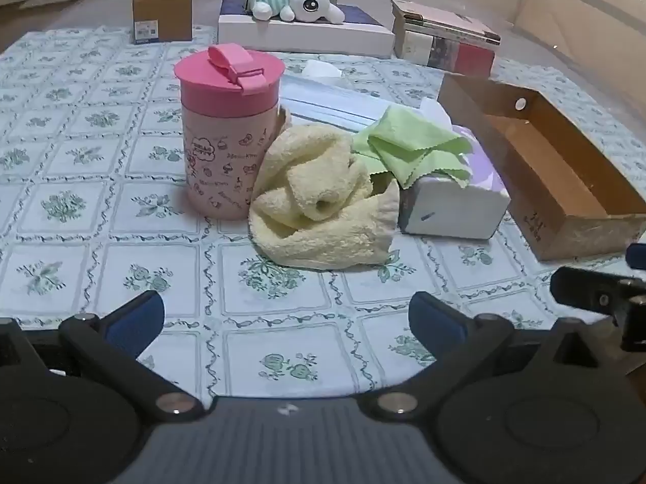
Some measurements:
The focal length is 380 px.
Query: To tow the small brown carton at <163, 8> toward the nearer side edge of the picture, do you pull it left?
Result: Yes.
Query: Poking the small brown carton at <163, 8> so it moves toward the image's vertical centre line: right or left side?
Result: Left.
